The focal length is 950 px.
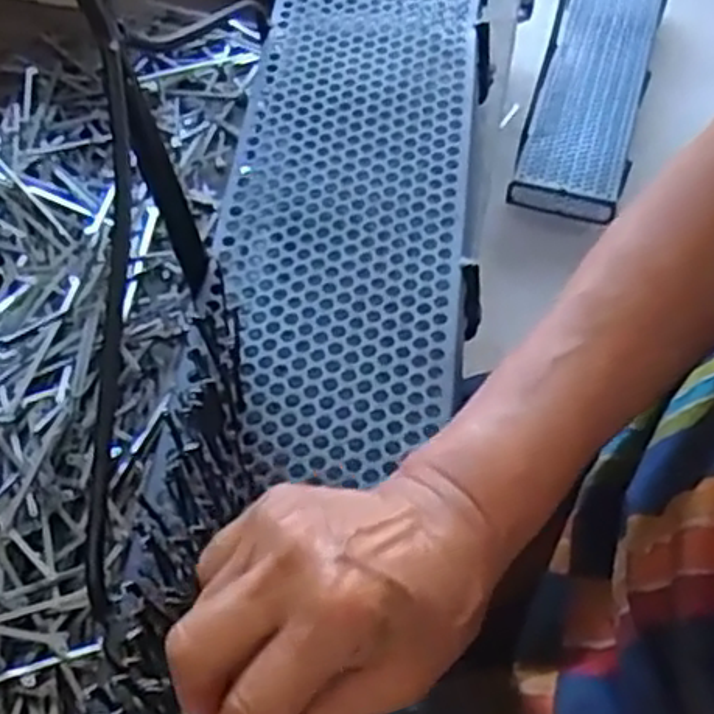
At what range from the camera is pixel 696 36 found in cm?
164.9

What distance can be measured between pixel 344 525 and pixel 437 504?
0.128 feet

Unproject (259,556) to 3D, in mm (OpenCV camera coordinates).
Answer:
(-33, 67, 320)

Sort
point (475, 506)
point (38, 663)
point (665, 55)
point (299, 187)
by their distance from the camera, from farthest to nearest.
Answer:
point (665, 55) → point (299, 187) → point (38, 663) → point (475, 506)

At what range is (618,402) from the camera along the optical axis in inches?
14.67

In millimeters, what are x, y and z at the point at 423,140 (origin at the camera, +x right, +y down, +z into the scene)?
(41, -131, 581)

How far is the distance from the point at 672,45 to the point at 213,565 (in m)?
1.546

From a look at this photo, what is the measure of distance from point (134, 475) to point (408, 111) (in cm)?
27.6

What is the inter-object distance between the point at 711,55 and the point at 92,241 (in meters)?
1.374

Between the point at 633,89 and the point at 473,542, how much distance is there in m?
1.251

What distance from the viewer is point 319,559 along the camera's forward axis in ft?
1.010

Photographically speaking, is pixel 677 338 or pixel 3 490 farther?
pixel 3 490

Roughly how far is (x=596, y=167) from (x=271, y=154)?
2.831 feet

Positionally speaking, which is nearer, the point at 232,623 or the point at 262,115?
the point at 232,623

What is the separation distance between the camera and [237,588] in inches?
12.45

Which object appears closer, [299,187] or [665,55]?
[299,187]

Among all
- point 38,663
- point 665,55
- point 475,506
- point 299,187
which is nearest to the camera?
point 475,506

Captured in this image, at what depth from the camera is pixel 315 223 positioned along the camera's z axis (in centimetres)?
55.3

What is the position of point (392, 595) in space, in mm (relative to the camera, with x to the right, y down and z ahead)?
(12, 77, 308)

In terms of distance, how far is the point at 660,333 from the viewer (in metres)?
0.374

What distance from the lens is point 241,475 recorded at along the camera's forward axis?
1.489 ft

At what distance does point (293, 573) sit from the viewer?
1.013ft

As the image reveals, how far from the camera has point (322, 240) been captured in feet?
1.785
